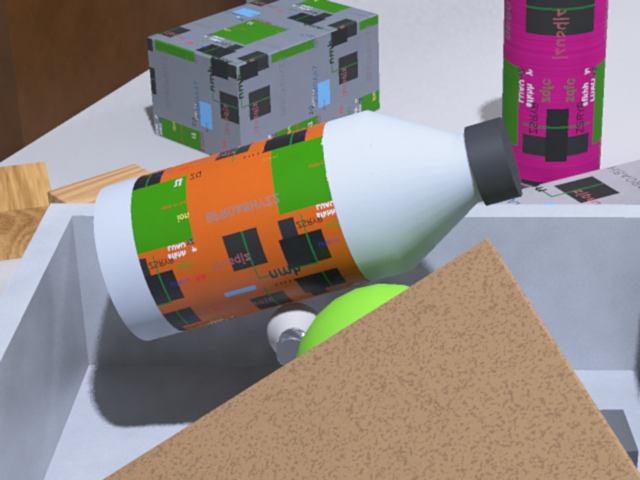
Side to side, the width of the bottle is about 6.0 cm.
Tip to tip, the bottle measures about 15.5 cm.
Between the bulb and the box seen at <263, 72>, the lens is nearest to the bulb.
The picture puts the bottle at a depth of 56.0 cm.
